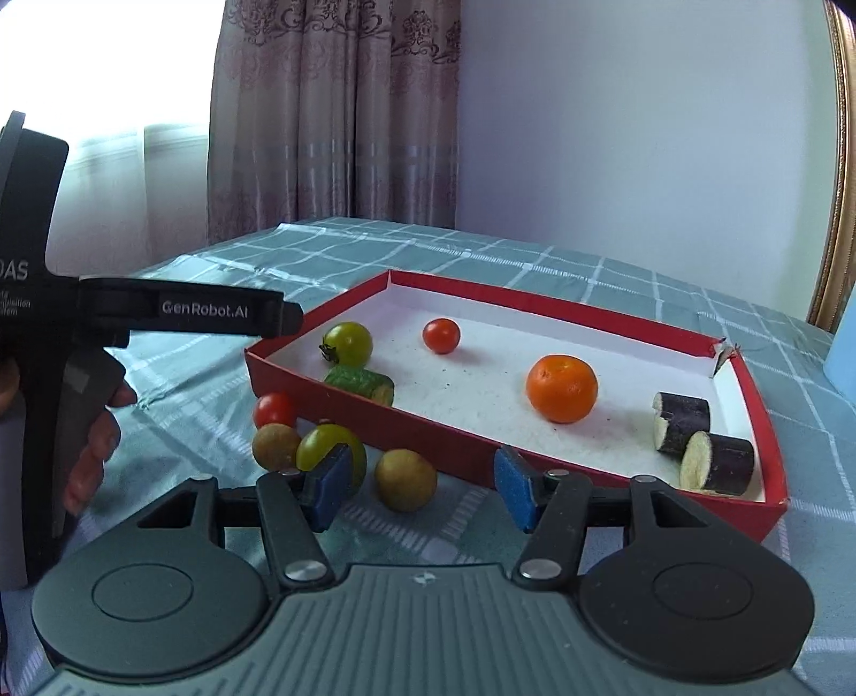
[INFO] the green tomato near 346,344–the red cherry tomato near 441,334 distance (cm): 7.1
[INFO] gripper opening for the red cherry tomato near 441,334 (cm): 2.8
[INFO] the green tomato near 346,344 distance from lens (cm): 26.2
